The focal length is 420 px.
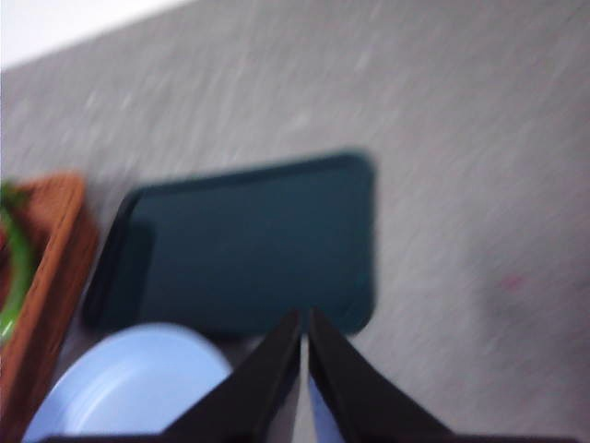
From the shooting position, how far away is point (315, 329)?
10.8cm

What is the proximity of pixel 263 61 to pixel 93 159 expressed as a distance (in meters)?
0.243

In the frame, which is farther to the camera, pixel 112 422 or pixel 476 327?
pixel 112 422

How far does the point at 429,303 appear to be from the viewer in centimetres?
27.4

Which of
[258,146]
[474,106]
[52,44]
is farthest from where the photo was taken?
[52,44]

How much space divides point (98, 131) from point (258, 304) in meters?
0.381

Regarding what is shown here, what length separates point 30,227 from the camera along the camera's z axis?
17.50 inches

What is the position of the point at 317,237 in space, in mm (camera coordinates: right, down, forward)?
(12, 14, 328)

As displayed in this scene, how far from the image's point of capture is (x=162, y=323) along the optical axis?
34.1cm

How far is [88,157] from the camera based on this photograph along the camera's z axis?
531mm

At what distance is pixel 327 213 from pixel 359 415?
27.0cm

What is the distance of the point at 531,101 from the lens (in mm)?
324

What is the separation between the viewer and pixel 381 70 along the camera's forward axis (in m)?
0.406

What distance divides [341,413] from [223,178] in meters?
0.350

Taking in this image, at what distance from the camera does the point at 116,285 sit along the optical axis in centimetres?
38.3

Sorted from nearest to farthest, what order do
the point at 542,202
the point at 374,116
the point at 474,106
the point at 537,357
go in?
1. the point at 537,357
2. the point at 542,202
3. the point at 474,106
4. the point at 374,116

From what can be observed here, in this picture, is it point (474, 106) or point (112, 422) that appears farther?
point (474, 106)

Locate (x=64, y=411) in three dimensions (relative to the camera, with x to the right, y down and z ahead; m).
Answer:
(-0.184, 0.148, 0.323)

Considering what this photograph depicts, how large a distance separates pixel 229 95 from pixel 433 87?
0.231 m

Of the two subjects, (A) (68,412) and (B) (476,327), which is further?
(A) (68,412)

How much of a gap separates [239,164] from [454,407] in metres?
0.278

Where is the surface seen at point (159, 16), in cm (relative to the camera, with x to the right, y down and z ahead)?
(-23.0, -32.8, 67.4)

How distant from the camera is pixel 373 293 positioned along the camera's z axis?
0.958 feet
